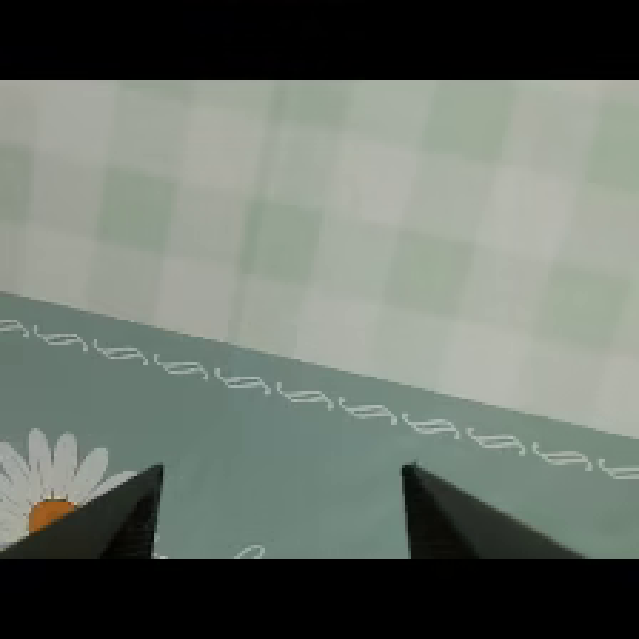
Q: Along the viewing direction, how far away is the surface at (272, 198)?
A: ~34.2 cm
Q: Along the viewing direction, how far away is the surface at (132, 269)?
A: ~35.8 cm
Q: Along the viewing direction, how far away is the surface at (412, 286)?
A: ~34.2 cm
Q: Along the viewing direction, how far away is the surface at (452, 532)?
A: ~15.6 cm
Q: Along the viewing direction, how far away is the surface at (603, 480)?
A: ~34.9 cm
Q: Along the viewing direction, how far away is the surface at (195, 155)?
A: ~34.2 cm
